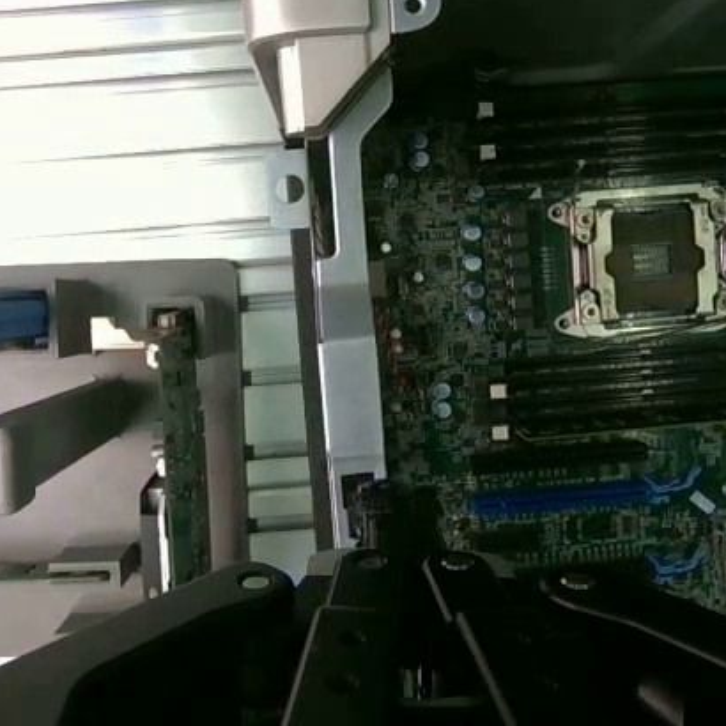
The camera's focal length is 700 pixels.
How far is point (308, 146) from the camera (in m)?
0.21
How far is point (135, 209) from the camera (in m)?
0.37
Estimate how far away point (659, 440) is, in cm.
35.4
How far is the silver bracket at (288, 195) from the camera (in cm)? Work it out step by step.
Real size: about 2.5 cm
Edge pixels: (285, 149), (291, 229)
Apparent size = sqrt((291 - 285)^2 + (229 - 149)^2) = 80 px
Depth = focal length * real size / apparent size = 700 * 2.5 / 80 = 21.9 cm
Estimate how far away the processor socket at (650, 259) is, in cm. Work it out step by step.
Real size: about 7.0 cm
Edge pixels: (646, 188), (655, 327)
Apparent size = sqrt((655 - 646)^2 + (327 - 188)^2) = 139 px
Depth = focal length * real size / apparent size = 700 * 7.0 / 139 = 35.3 cm
